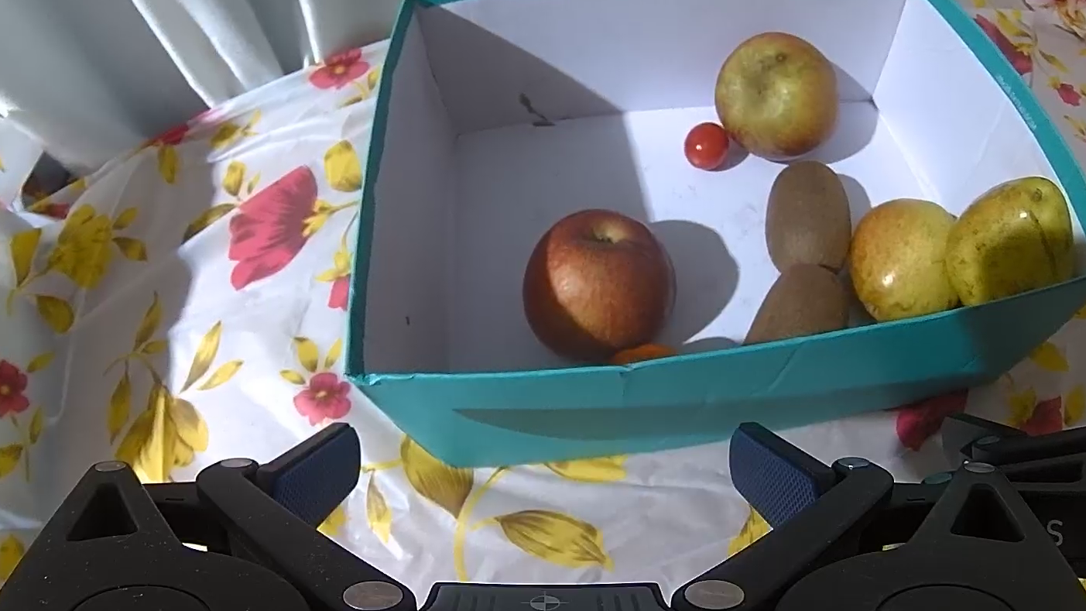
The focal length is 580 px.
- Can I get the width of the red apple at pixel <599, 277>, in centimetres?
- About 6.4 cm
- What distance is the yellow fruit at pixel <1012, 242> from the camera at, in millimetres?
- About 162 mm
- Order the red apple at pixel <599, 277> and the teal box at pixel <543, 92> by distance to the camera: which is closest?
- The red apple
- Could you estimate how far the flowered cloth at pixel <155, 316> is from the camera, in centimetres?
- About 31.0 cm
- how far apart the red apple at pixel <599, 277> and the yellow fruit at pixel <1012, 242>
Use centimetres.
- About 16.4 cm
